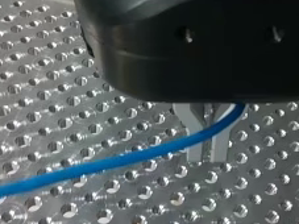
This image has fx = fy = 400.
Question: Looking at this photo, what's the depth of pixel (130, 126) (cm)? No need to be exact. Answer in JSON.
Answer: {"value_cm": 27}

Question: Which of pixel (76, 190) or pixel (0, 86) is the shorter distance from the camera? Answer in JSON.
Answer: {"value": "pixel (76, 190)"}

Question: Looking at this photo, what's the depth of pixel (10, 31) (cm)? No need to be exact. Answer in JSON.
Answer: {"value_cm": 32}

Question: Is pixel (10, 0) less than 20 cm out from the lens? Answer in JSON.
Answer: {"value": false}

Question: Checking: how far is pixel (222, 188) from my camera right now (cm)? No need to be exact. Answer in JSON.
Answer: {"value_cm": 25}

